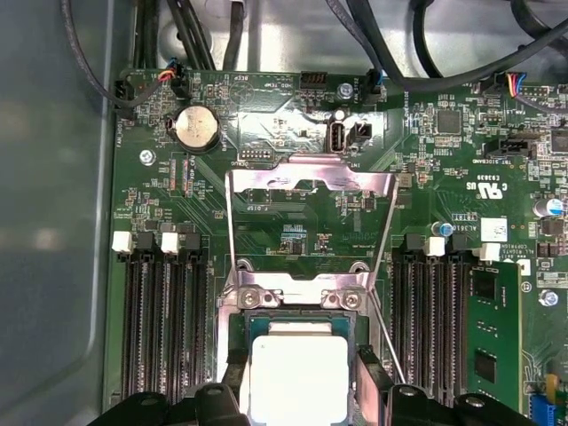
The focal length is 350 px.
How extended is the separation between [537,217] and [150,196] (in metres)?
0.188

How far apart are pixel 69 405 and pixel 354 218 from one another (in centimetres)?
14.4

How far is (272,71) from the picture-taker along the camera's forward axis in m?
0.187

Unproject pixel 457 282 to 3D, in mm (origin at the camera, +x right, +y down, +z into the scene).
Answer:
(81, 31, 163)

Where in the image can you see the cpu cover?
[310, 183]

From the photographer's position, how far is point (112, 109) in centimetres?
16.3

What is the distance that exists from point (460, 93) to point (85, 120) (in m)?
0.175

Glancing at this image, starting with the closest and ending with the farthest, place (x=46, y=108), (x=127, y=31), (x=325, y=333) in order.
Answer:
(x=46, y=108)
(x=325, y=333)
(x=127, y=31)

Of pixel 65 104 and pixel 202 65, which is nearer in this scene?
pixel 65 104

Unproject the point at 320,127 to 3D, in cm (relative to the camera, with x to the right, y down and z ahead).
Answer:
(1.9, -4.3, 17.1)

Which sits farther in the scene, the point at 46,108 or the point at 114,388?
the point at 114,388

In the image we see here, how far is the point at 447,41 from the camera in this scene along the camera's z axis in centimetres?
18.9

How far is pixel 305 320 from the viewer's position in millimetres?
159

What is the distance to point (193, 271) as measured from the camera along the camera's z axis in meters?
0.163

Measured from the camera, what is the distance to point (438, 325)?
6.39 inches

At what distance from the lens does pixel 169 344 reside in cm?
16.1

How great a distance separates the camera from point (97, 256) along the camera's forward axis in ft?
0.517

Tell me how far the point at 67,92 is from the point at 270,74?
0.088 m

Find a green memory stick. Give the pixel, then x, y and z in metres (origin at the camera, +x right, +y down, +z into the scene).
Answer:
(493,329), at (0.088, 0.047, 0.146)
